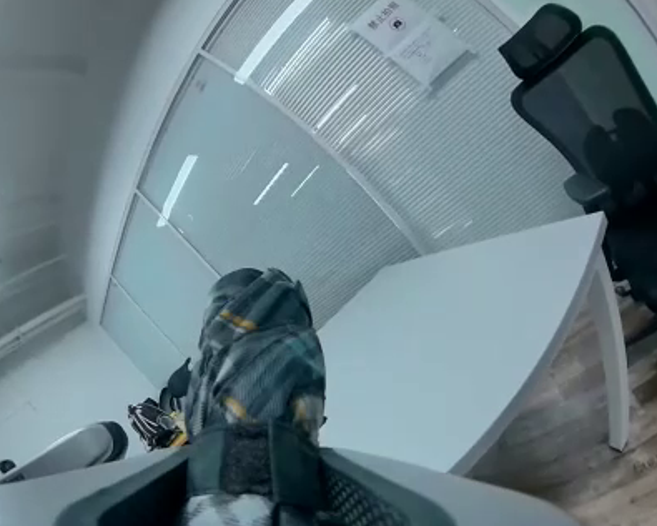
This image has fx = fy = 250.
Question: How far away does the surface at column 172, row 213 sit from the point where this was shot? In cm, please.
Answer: 153.7 cm

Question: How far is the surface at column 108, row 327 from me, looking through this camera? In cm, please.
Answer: 212.6 cm

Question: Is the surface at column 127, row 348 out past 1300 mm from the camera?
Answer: yes

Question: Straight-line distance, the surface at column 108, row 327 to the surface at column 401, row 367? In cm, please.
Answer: 316.7 cm

